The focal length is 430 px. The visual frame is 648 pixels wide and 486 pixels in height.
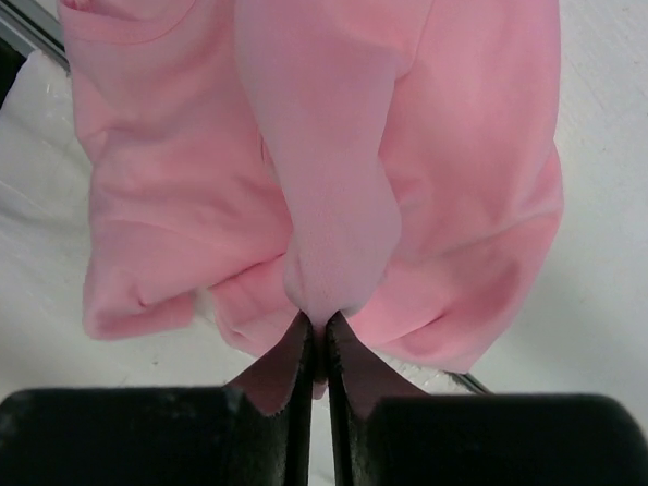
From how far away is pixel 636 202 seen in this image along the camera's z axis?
0.899ft

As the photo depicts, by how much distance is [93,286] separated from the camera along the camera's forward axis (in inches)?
9.23

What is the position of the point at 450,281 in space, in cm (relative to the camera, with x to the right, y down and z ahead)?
(8.1, 2.5, 27.4)

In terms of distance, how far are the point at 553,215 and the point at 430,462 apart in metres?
0.269

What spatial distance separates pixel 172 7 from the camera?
0.225 metres

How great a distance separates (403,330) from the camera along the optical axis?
282 mm

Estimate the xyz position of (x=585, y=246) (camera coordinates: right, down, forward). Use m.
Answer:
(0.177, 0.003, 0.287)

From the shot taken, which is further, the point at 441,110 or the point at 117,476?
the point at 441,110

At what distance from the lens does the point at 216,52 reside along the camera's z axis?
8.97 inches

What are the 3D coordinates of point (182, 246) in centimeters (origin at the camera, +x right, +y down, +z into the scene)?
(-7.9, 0.2, 24.1)

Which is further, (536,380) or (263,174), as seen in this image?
(536,380)

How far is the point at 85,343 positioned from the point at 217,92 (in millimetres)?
227

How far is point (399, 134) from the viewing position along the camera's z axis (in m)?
0.233

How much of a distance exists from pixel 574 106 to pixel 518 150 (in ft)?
0.174

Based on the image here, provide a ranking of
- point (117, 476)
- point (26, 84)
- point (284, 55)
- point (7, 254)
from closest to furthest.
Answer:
point (117, 476) < point (284, 55) < point (26, 84) < point (7, 254)

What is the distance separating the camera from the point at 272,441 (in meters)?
0.047

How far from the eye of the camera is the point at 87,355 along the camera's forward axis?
0.334 meters

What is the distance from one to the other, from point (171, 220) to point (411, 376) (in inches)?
8.20

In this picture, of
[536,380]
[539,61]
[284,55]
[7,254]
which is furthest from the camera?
[536,380]

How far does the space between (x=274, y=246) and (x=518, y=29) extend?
17.5 centimetres

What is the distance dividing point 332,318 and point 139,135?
0.556 feet

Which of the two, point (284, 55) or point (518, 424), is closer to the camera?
point (518, 424)

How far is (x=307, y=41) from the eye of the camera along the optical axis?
184 millimetres
